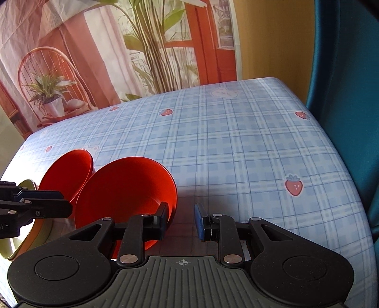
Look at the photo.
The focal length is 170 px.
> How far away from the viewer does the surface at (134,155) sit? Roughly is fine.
About 0.30 m
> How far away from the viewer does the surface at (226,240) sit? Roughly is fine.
About 0.07 m
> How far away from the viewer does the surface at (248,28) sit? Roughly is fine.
About 0.33 m
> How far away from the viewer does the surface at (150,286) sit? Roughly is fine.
About 0.04 m
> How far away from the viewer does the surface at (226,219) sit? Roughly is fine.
About 0.09 m
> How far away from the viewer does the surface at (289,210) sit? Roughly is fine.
About 0.18 m
